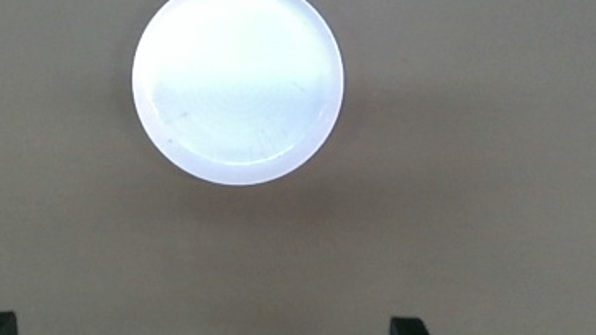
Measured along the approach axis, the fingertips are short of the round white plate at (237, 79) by 407mm.
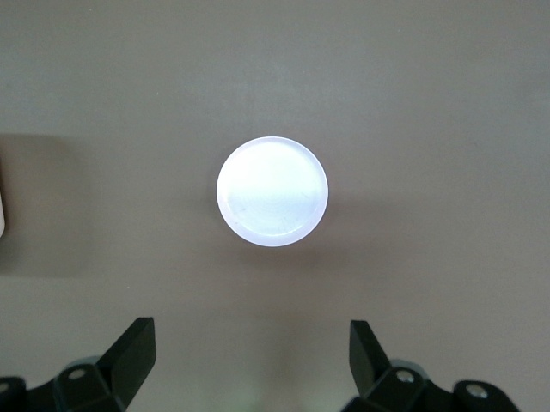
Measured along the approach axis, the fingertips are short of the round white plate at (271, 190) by 407mm.
